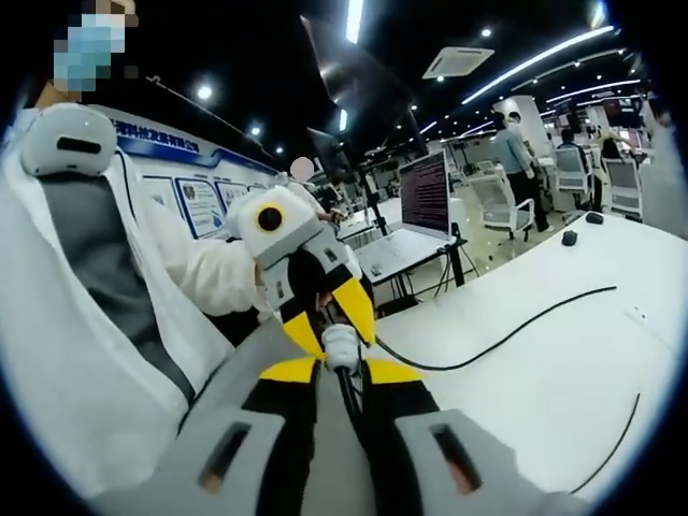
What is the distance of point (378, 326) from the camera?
0.60 meters

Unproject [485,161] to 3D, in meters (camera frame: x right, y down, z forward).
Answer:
(2.686, -1.858, 3.421)

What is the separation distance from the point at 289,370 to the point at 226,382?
200 mm

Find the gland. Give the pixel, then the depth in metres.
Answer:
(342, 346), 0.121 metres

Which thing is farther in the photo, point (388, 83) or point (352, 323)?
point (388, 83)

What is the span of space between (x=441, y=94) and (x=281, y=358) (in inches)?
211.20

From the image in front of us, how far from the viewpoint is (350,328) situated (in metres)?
0.13

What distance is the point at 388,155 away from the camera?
15.562 feet

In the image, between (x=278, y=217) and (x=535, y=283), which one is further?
(x=535, y=283)

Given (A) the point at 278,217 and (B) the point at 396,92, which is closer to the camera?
(A) the point at 278,217

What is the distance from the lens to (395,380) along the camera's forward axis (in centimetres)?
8.5

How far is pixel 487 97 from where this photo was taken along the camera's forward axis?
3.71m

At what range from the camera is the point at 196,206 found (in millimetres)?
1881

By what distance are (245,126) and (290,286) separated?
3.97m

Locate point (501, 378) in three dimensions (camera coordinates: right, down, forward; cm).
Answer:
(27.1, 20.7, 28.0)

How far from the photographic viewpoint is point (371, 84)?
454mm

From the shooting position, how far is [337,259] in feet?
0.62

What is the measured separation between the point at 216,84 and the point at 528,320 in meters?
3.27
